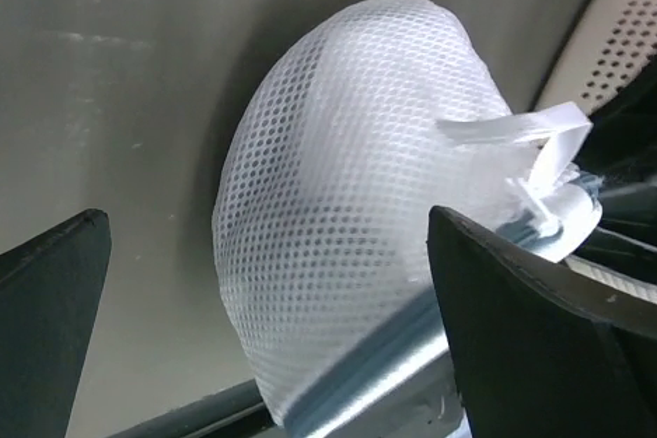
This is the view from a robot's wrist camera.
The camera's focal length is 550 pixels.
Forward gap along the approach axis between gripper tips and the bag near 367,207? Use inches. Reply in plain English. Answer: In the gripper's forward direction, the gap from the tips to the bag near 367,207 measures 1.0 inches.
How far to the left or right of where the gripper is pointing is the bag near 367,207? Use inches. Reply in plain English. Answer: In the left-right direction, the bag near 367,207 is displaced from the claw by 1.4 inches right.
